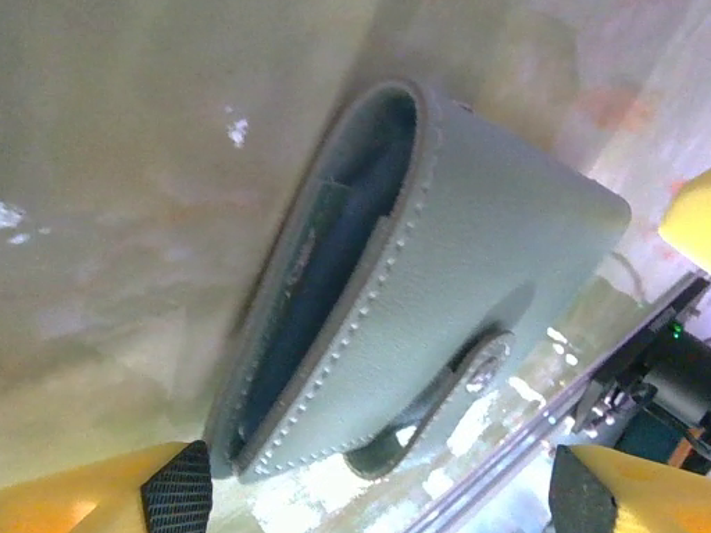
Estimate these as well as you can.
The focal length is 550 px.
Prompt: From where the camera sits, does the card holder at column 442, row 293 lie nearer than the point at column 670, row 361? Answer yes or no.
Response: Yes.

